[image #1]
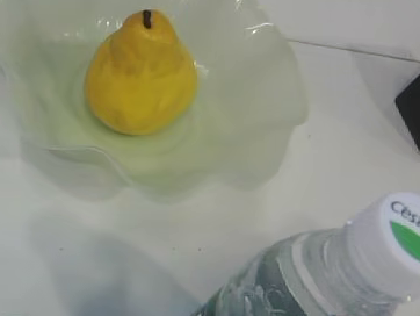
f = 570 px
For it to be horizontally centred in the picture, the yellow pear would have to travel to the right.
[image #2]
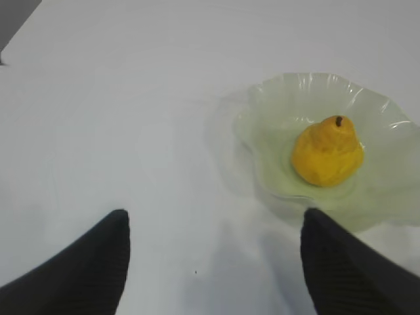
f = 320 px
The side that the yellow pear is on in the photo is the right.
